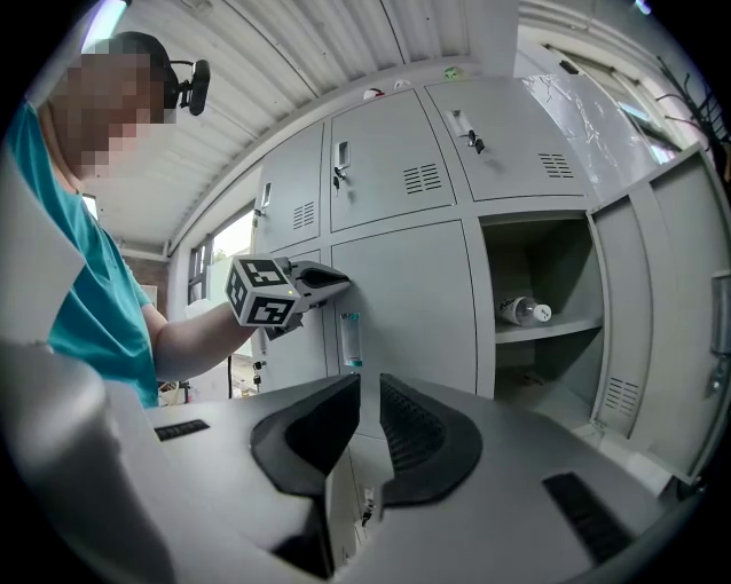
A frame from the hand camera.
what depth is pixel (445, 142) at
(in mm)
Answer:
277 mm
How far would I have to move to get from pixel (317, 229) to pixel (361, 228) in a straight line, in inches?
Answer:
4.5 in
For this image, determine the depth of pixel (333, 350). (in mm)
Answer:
351 mm
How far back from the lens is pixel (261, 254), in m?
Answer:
0.228 m
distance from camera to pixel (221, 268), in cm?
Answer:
212.5 cm
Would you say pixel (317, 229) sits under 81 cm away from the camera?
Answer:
yep
